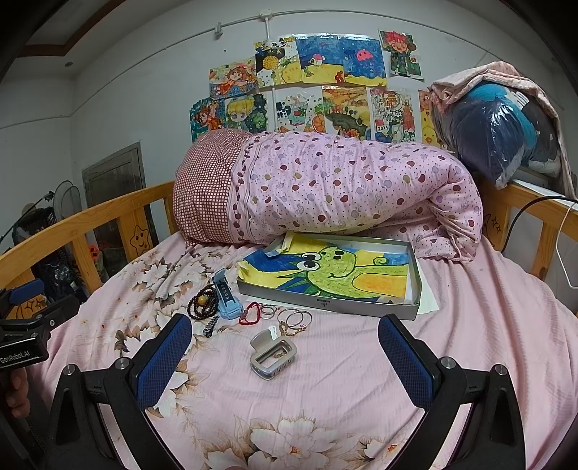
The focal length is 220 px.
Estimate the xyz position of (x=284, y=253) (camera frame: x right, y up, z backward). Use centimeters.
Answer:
(-0.3, -0.3, -59.0)

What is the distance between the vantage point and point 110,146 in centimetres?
125.5

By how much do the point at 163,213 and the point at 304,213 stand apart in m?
1.32

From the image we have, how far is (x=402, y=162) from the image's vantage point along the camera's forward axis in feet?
1.46

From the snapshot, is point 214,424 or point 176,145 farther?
point 176,145

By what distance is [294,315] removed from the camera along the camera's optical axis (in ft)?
1.24

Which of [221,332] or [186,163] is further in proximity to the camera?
[186,163]

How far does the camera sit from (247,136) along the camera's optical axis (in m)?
0.71

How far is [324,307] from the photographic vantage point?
374mm

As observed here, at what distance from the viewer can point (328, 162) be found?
55.1cm

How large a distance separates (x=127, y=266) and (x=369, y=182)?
25.84 inches

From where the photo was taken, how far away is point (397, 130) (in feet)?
3.34

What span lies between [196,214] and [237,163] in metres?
0.19

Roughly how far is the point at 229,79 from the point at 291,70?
0.38 meters

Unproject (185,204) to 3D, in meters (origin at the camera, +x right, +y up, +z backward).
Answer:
(-0.308, 0.148, -0.626)

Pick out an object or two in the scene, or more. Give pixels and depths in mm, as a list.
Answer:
- grey tray [327, 304]: 367 mm
- small black hair clip [210, 325]: 356 mm
- rolled pink quilt [325, 192]: 517 mm

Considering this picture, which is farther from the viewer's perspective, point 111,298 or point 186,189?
point 186,189

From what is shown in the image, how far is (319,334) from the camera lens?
324 millimetres
